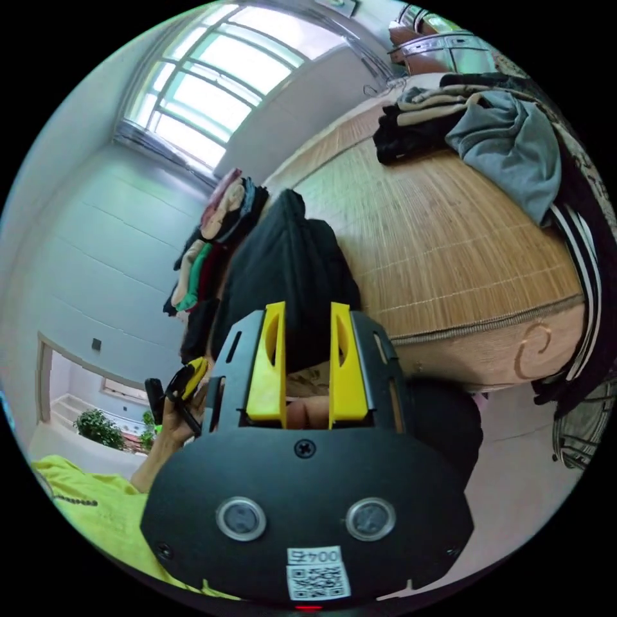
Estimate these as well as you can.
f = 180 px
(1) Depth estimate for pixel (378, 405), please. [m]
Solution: The camera is 0.063 m from pixel (378, 405).
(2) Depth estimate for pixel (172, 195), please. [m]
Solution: The camera is 1.801 m from pixel (172, 195).
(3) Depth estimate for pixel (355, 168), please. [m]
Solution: The camera is 0.457 m from pixel (355, 168).
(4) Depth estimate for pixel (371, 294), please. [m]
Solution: The camera is 0.271 m from pixel (371, 294).
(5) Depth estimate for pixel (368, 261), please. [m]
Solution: The camera is 0.297 m from pixel (368, 261).
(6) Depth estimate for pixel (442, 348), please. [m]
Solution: The camera is 0.174 m from pixel (442, 348).
